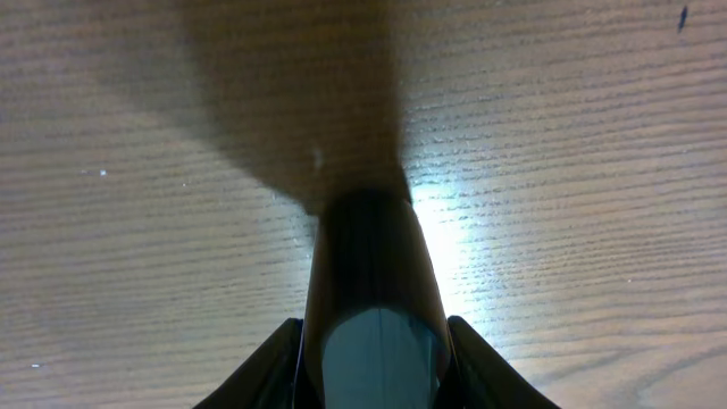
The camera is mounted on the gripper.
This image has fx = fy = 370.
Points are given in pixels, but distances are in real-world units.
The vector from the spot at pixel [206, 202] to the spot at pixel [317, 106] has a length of 47 millimeters.
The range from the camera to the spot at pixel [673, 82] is 105 millimeters.
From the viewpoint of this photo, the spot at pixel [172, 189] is 111 millimeters away.
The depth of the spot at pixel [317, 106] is 102 millimeters.
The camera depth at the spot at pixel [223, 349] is 149 millimeters.
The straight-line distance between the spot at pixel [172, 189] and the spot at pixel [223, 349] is 74 millimeters.
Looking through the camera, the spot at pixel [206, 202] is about 114 millimeters away.
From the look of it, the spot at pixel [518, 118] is 108 millimeters from the camera.
